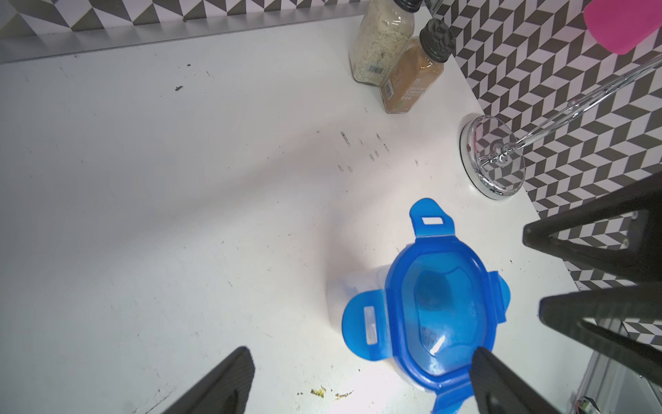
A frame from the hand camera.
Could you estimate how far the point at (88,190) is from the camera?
19.7 cm
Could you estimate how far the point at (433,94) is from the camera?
40.9 cm
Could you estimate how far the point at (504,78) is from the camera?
48.6 cm
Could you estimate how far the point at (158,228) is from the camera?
21.0 cm
